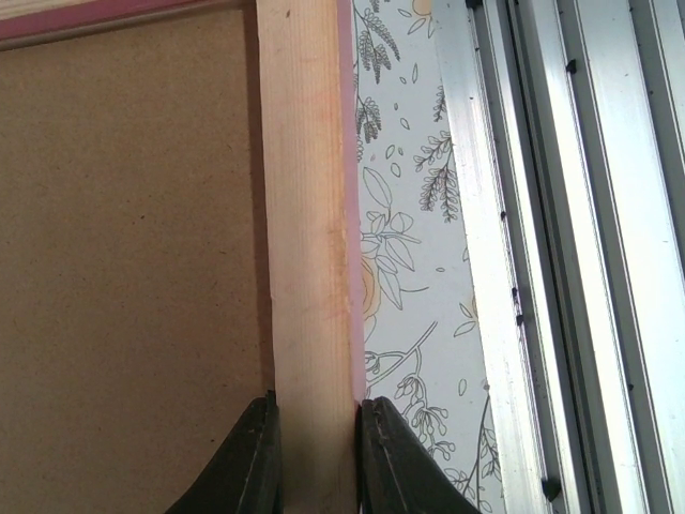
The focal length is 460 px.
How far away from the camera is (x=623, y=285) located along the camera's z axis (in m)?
0.196

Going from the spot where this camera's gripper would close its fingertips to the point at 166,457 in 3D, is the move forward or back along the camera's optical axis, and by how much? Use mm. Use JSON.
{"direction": "forward", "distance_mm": 19}

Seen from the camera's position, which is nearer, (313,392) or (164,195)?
(313,392)

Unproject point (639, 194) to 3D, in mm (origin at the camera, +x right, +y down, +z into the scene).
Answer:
(122, -26, 198)

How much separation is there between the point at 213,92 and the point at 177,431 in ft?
0.278

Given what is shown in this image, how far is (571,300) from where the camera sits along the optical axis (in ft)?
0.656

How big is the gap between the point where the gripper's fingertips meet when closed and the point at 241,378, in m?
0.026

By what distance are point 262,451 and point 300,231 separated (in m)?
0.041

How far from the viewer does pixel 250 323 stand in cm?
11.1

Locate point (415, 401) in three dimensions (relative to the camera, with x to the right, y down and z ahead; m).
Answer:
(0.030, 0.060, 0.197)

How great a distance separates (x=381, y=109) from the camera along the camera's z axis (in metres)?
0.210

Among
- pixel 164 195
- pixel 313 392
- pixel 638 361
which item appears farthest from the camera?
pixel 638 361

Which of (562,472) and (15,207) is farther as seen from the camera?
(562,472)

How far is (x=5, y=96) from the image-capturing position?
11.9cm

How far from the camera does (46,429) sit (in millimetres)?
121

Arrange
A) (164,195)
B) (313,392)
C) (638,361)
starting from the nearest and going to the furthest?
1. (313,392)
2. (164,195)
3. (638,361)

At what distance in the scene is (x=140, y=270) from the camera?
116 mm

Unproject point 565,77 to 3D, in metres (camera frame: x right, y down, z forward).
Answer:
(0.096, -0.077, 0.205)

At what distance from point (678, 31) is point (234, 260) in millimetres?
214

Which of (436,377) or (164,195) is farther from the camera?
(436,377)

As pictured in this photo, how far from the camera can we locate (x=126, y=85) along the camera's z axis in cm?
11.4

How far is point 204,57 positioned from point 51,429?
107 mm

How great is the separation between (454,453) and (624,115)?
0.520 ft

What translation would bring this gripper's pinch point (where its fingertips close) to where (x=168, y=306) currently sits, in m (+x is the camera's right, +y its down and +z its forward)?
(-0.040, -0.022, 0.020)

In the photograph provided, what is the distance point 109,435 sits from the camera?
0.117 meters

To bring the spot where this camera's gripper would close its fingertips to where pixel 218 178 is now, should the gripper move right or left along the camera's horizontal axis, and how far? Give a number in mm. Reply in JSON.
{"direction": "left", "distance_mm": 26}

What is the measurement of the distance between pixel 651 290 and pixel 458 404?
3.54 inches
